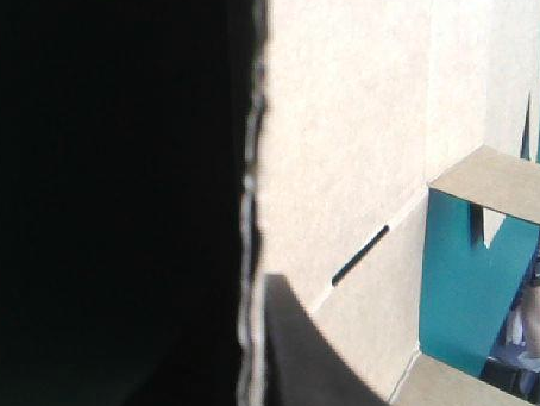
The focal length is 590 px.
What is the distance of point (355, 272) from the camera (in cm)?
26.3

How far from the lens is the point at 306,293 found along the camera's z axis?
225 mm

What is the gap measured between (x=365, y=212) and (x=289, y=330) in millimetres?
172

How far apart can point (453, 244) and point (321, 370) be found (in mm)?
336

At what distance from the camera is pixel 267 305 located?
103 mm

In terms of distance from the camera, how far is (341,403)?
75mm

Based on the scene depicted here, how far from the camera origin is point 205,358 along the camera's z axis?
0.086 metres

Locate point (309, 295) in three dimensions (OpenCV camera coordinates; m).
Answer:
(0.015, 0.035, 0.227)

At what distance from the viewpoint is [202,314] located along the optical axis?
0.324 feet

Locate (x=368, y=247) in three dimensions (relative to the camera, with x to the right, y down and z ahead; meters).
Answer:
(0.044, 0.020, 0.271)

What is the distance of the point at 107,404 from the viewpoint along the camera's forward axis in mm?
141

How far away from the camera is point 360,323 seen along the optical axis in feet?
0.915

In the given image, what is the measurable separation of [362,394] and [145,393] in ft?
0.091

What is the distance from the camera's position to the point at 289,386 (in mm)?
79

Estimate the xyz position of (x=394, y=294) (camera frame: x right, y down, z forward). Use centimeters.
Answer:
(6.4, 4.7, 31.3)
